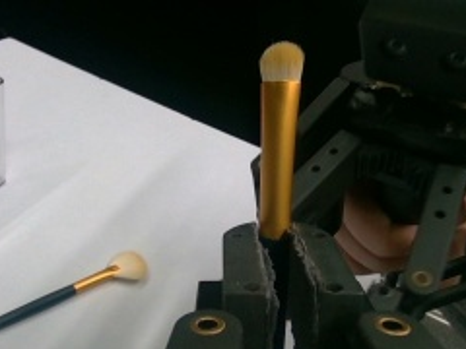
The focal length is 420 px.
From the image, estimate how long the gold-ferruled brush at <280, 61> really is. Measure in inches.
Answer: Somewhere around 1.5 in.
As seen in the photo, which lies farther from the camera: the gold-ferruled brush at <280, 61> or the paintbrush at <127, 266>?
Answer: The paintbrush is farther.
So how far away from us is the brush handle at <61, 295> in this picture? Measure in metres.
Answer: I'd estimate 0.271 m.
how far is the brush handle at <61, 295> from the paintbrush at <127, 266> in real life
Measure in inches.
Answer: I'd say 2.0 in.
